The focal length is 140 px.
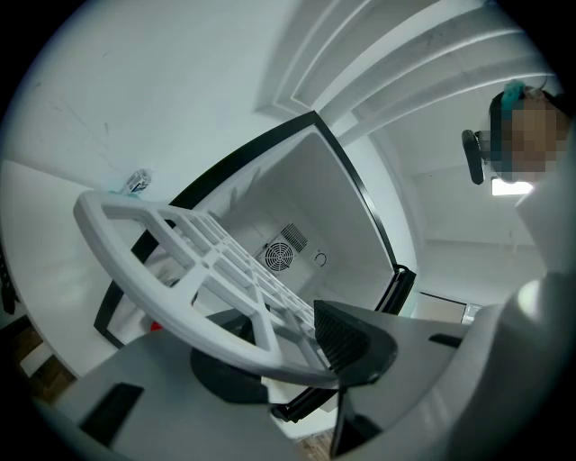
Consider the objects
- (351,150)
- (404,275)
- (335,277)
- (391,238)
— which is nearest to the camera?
(404,275)

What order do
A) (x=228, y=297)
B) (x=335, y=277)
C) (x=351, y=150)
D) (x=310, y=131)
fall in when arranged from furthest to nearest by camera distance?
(x=351, y=150) > (x=335, y=277) > (x=310, y=131) > (x=228, y=297)

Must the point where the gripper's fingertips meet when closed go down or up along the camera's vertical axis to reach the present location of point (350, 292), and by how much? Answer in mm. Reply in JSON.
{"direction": "down", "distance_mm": 107}

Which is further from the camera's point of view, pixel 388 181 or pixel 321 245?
pixel 388 181

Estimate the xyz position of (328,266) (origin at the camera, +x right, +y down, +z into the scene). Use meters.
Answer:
(0.133, 0.115, 0.452)

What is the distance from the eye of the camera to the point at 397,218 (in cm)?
128.7

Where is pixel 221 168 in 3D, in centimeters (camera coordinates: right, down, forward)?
(-7.2, -6.8, 12.6)

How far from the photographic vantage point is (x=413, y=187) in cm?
156.8

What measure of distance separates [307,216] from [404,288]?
32.0cm

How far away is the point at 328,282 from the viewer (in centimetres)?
40.8

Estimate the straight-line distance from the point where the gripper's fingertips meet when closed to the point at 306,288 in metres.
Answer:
0.340

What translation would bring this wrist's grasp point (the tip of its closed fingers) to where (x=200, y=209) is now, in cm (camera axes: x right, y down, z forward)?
(-9.8, -7.7, 1.0)

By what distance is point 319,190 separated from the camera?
10.58 inches

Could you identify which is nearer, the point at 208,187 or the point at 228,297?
the point at 228,297

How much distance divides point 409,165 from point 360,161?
3.823 feet

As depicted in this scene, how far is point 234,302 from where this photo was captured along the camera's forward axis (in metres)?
0.063

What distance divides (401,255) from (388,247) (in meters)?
1.576

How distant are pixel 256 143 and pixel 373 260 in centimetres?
34.9

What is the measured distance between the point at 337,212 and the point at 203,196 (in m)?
0.247

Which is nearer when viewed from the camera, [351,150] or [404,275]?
[404,275]

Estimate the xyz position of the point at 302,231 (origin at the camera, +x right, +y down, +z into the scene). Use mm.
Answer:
(38, -3, 404)

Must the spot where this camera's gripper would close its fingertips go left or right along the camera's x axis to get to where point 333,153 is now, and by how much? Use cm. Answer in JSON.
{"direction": "right", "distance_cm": 5.8}

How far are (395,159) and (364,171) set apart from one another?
2.881 ft

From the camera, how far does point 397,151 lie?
4.338ft

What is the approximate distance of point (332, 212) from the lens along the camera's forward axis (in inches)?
11.54

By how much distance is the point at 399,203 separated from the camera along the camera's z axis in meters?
1.329

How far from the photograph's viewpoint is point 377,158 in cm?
114.9
